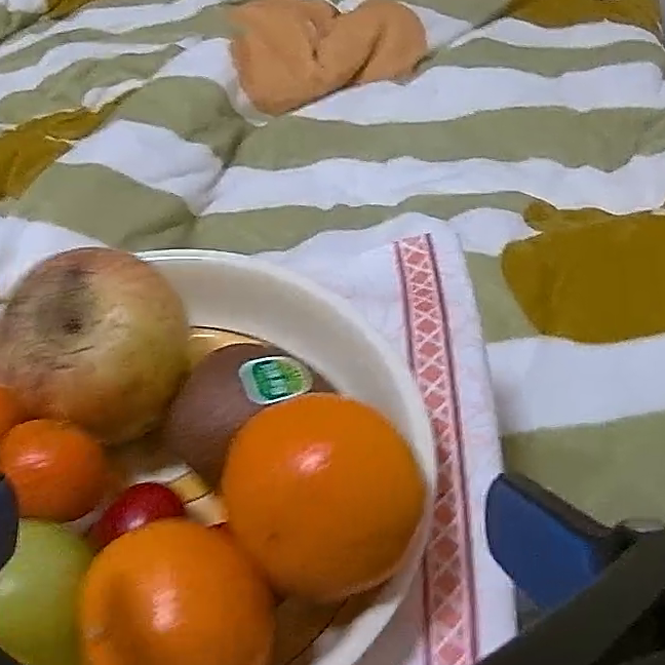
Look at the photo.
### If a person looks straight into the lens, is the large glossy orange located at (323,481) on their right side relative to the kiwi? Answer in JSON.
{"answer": "no"}

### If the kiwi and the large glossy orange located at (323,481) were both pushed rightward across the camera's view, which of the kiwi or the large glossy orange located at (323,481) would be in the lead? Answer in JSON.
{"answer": "the large glossy orange"}

